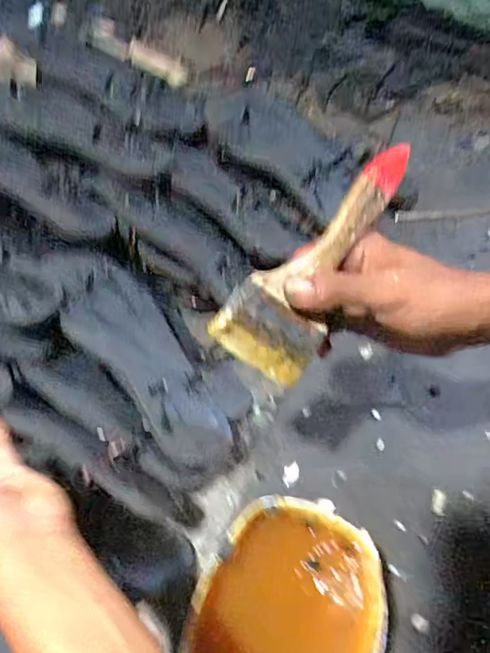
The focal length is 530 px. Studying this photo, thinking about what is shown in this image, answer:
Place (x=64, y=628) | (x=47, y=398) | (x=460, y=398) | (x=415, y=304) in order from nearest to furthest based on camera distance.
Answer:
(x=64, y=628) < (x=415, y=304) < (x=47, y=398) < (x=460, y=398)

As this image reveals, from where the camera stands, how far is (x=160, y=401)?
50.3cm

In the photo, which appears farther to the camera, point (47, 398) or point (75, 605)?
point (47, 398)

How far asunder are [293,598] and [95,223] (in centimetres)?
42.3

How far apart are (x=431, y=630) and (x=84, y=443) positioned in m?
0.352

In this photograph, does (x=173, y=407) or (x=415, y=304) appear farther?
(x=173, y=407)

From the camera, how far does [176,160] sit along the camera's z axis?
0.617 metres

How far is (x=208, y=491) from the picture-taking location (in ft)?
1.646

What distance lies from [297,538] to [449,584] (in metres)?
0.142

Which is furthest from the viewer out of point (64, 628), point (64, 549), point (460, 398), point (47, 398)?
point (460, 398)

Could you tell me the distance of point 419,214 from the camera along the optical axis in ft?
2.264

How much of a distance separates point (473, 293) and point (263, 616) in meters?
0.313

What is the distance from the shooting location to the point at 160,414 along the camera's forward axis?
502 mm

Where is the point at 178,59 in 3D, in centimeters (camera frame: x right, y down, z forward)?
(-9.9, -37.7, 80.0)

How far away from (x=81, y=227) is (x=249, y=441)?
290mm

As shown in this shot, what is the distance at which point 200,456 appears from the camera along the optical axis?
1.668 ft

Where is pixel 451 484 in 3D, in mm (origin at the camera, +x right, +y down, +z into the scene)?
(199, 156, 522)

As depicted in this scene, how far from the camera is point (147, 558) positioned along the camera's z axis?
466 millimetres

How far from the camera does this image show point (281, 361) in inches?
13.99

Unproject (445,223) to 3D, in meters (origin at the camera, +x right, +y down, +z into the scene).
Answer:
(0.241, -0.121, 0.690)

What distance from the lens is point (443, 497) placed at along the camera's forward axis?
0.514 metres

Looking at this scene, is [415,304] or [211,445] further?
[211,445]

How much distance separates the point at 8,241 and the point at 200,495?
31.4 centimetres
